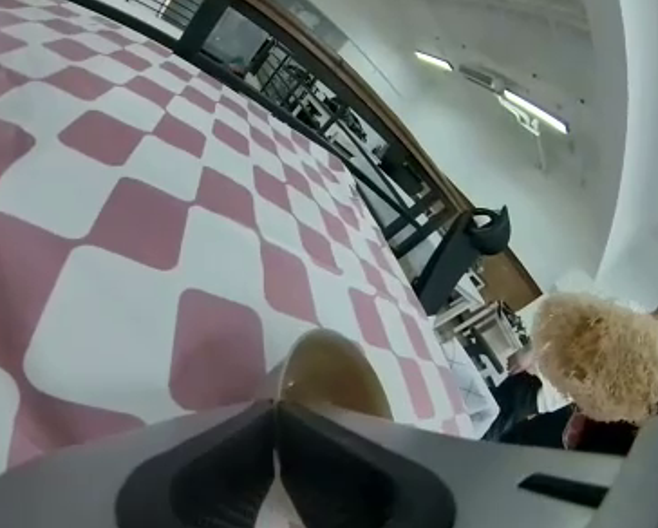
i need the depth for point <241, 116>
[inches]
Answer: I'd estimate 18.9 in.
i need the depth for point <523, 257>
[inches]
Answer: I'd estimate 159.4 in.
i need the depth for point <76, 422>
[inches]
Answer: I'd estimate 3.0 in.
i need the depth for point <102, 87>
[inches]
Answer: I'd estimate 8.3 in.
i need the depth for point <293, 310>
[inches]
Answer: I'd estimate 9.5 in.
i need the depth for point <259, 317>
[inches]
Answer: I'd estimate 8.0 in.
